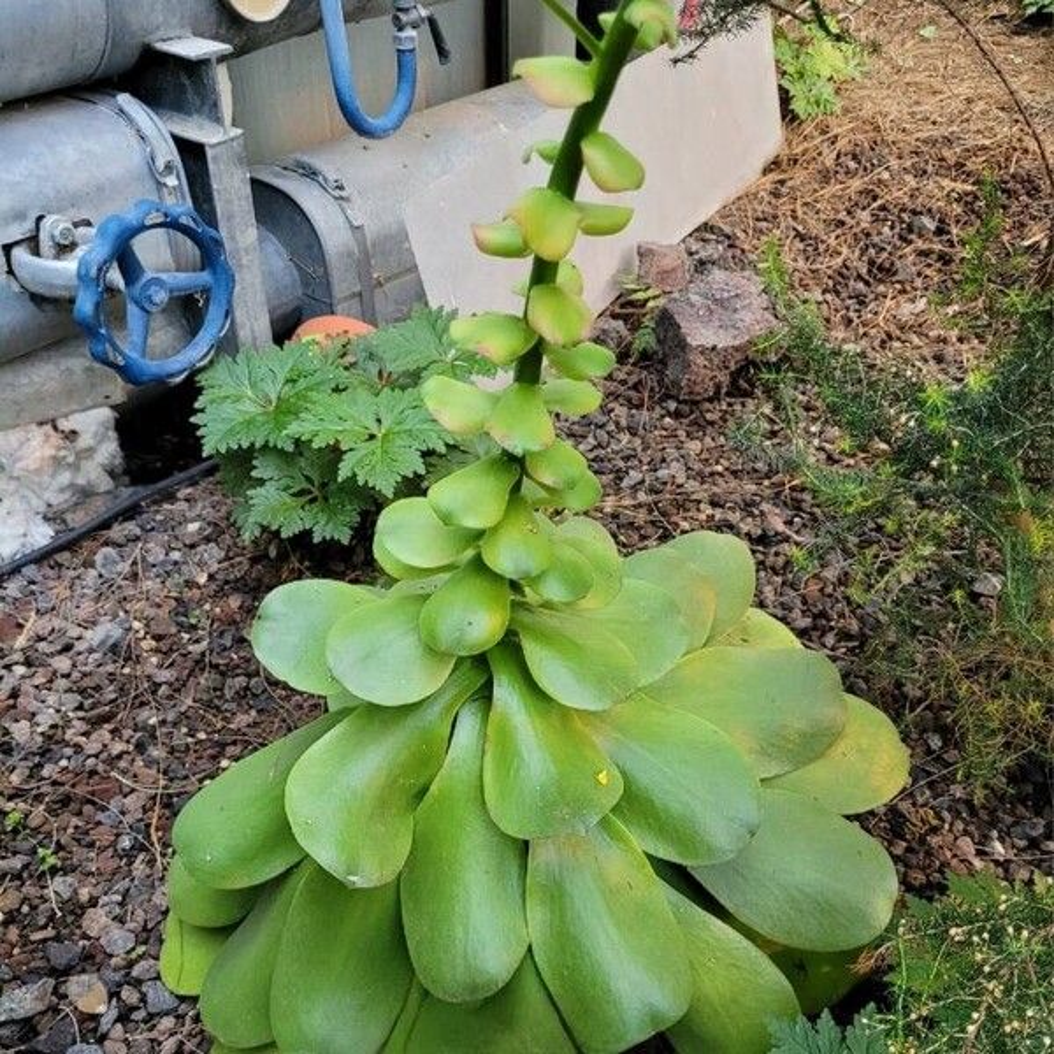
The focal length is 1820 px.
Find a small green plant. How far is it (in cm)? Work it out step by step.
Pixel: (329, 425)
Endpoints: (223, 475), (476, 359)
Span in pixels = √((476 - 223)² + (475 - 359)²) = 278 px
Real span ≈ 31.8 cm
Distance = focal length × real span / span in pixels = 1820 × 31.8 / 278 = 208.2 cm
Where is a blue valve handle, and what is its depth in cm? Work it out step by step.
Pixel: (151, 292)
Endpoints: (137, 383), (164, 206)
Span in pixels = √((164 - 137)² + (383 - 206)²) = 179 px
Real span ≈ 21.4 cm
Distance = focal length × real span / span in pixels = 1820 × 21.4 / 179 = 217.6 cm
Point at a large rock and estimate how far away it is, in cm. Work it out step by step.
Pixel: (710, 332)
Endpoints: (670, 390), (752, 274)
Span in pixels = √((752 - 670)² + (390 - 274)²) = 142 px
Real span ≈ 20.2 cm
Distance = focal length × real span / span in pixels = 1820 × 20.2 / 142 = 258.9 cm
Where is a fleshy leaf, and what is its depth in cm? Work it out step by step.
Pixel: (464, 877)
Endpoints: (464, 708), (464, 1000)
Span in pixels = 1000 - 708 = 292 px
Real span ≈ 25.6 cm
Distance = focal length × real span / span in pixels = 1820 × 25.6 / 292 = 159.6 cm
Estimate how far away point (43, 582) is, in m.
2.20
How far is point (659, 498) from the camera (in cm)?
235.3
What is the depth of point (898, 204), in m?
3.07
